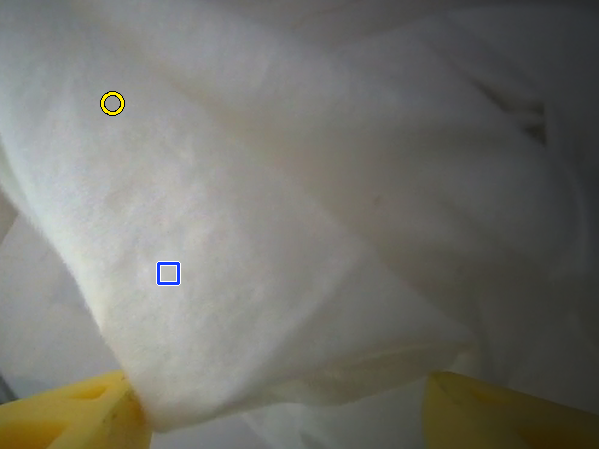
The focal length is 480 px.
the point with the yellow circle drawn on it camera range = 79 mm
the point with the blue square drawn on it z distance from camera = 77 mm
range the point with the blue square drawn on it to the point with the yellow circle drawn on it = 30 mm
